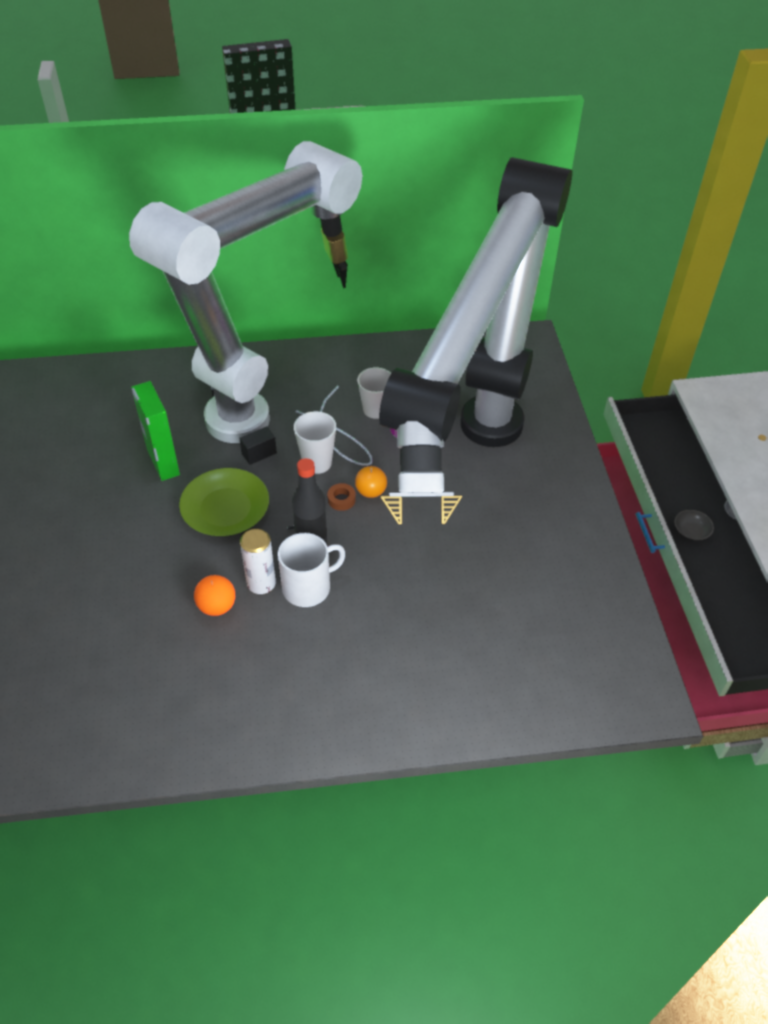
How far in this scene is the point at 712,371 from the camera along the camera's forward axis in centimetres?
321.5

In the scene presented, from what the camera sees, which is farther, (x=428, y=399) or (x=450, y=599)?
(x=450, y=599)

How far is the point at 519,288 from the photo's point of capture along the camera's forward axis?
1.829m

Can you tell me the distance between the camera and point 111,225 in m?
2.062

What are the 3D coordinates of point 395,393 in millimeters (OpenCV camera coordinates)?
(19, -195, 1607)

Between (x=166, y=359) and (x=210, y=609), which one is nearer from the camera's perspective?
(x=210, y=609)

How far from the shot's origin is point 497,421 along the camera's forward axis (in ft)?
6.644

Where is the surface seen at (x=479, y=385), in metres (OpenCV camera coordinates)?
(0.191, -0.252, 1.951)

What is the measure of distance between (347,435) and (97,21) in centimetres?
376.5

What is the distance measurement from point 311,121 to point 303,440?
2.086ft

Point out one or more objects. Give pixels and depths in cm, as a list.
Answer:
- plate [224, 502]: 193.9 cm

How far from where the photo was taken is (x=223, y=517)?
6.282ft

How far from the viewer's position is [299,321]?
2320 mm

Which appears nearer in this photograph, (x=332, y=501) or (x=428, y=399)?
(x=428, y=399)

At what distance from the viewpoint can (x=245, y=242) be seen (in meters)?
2.134

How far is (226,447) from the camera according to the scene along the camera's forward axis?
2.040 metres

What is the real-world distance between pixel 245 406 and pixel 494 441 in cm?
52.0

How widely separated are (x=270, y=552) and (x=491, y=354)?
590 mm
